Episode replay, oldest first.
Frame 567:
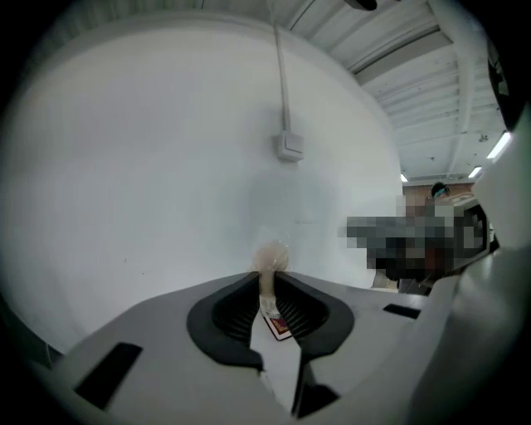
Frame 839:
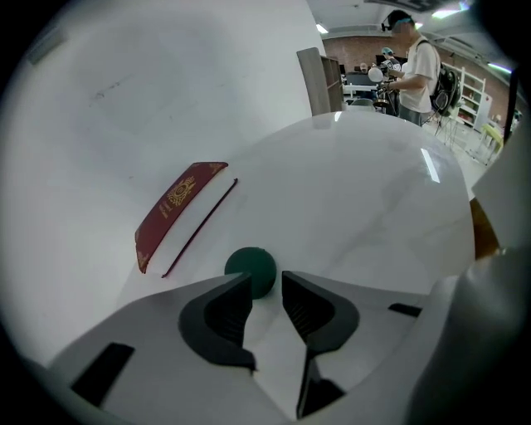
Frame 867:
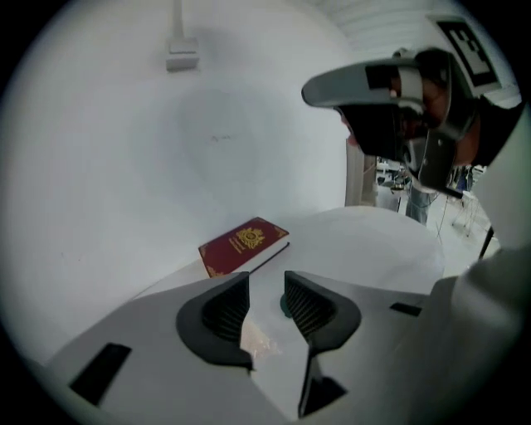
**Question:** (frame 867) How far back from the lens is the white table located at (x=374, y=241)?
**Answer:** 11 in.

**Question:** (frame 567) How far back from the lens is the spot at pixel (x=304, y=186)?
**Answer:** 18 in.

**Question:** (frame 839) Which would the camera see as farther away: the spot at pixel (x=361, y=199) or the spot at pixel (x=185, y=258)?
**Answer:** The spot at pixel (x=185, y=258).

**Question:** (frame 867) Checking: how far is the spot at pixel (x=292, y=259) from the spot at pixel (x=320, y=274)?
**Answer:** 3 in.

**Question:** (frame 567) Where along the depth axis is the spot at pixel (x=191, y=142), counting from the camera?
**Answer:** 11 in.

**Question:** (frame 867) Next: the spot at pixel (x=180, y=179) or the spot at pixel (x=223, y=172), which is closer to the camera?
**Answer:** The spot at pixel (x=180, y=179).

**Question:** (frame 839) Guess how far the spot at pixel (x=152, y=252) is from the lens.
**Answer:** 5 in.

